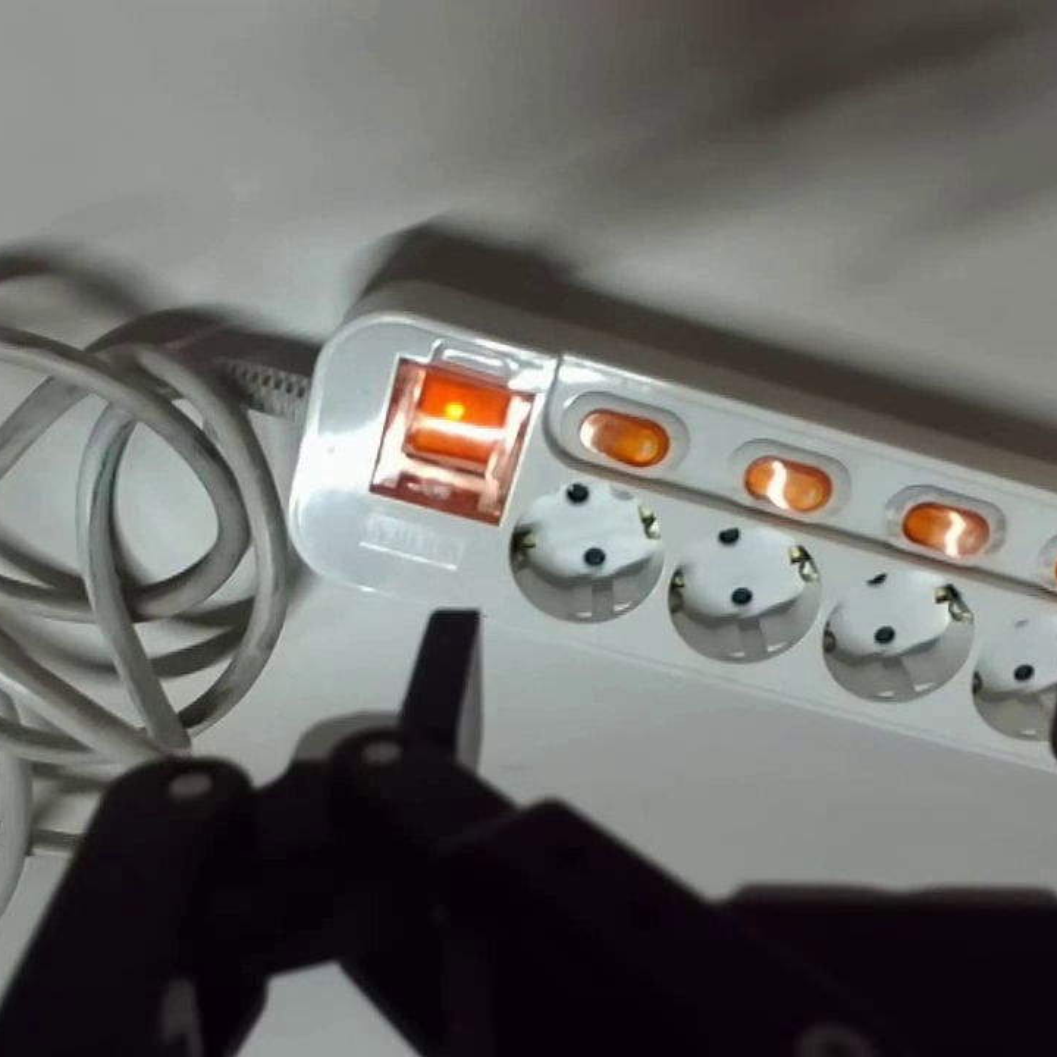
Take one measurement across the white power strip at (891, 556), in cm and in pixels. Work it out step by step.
Real size: about 7.9 cm
Edges: (847, 719), (924, 435)
Size in pixels = sqrt((924 - 847)^2 + (719 - 435)^2) = 294 px
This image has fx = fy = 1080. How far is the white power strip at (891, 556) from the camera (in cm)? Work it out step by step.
Depth = focal length * real size / size in pixels = 1080 * 7.9 / 294 = 29.0 cm
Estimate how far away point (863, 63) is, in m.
0.257
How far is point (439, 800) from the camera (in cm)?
10.7
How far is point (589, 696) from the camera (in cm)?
33.3
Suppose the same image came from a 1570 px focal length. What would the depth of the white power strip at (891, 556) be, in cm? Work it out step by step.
Depth = focal length * real size / size in pixels = 1570 * 7.9 / 294 = 42.2 cm
